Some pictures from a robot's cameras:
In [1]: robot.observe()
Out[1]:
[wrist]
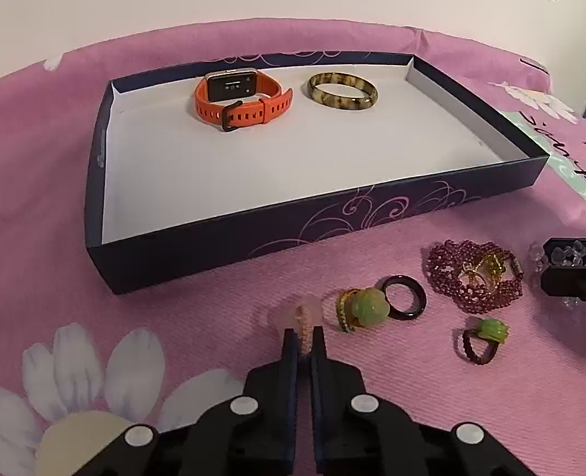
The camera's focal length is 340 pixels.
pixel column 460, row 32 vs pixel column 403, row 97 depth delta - 10.2 centimeters
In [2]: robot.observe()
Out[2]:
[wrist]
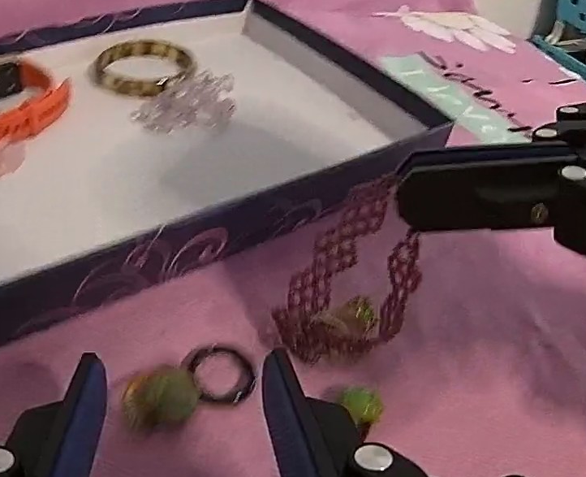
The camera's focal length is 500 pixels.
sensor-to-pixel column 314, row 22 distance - 39.2 centimeters
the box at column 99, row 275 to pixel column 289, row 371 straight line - 7.6 centimeters
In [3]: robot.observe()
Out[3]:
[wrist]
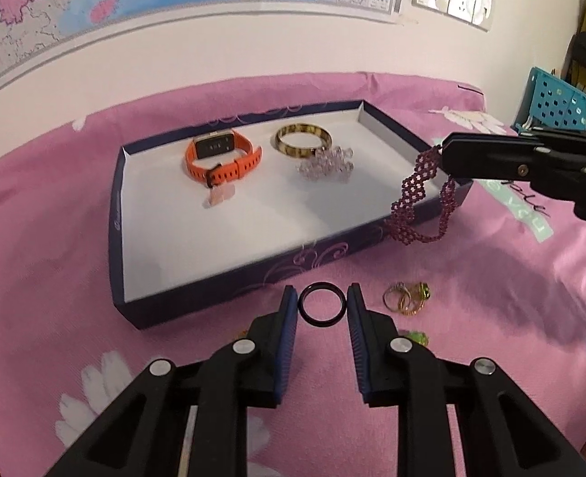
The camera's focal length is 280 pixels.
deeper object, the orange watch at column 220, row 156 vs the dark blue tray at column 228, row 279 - the orange watch
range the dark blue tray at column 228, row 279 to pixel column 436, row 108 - 52.9 centimeters
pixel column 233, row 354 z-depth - 7.8 centimeters
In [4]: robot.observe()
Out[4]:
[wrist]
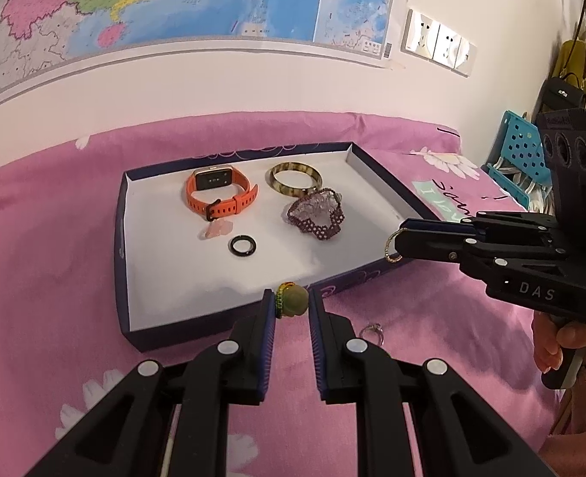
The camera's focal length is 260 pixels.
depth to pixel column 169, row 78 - 26.7 centimeters
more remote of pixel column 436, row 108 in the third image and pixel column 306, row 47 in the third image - pixel column 436, row 108 in the third image
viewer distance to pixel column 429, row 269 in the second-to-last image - 19.1 centimeters
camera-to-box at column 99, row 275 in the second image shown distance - 15.2 centimeters
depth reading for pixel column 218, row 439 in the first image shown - 6.5 centimeters
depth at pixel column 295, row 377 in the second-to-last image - 14.1 centimeters
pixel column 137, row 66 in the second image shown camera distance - 29.0 centimeters
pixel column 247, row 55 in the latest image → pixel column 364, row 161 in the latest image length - 21.8 centimeters
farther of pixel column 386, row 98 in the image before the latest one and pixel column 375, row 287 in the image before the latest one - pixel column 386, row 98 in the image before the latest one
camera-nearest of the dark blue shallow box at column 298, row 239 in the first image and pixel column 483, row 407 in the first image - pixel column 483, row 407 in the first image
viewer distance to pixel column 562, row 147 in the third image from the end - 12.7 centimeters
